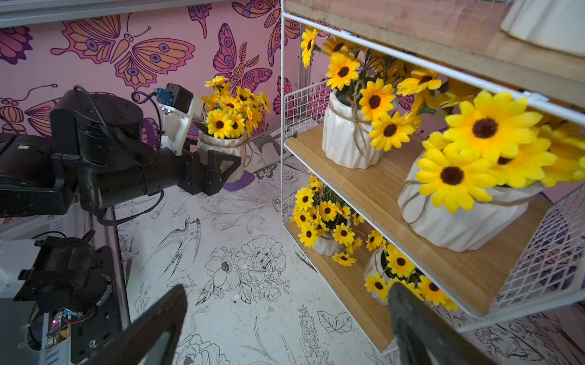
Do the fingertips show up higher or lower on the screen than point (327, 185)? In the camera image, the fingertips appear lower than point (327, 185).
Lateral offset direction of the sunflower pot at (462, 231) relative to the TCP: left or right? Right, as far as I can tell.
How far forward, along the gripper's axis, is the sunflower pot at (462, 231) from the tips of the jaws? About 8.4 centimetres, forward only.
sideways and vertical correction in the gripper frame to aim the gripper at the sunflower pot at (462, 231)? It's 15.5 centimetres right and 3.4 centimetres down.
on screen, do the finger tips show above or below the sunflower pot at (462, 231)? The finger tips appear below the sunflower pot at (462, 231) in the photo.
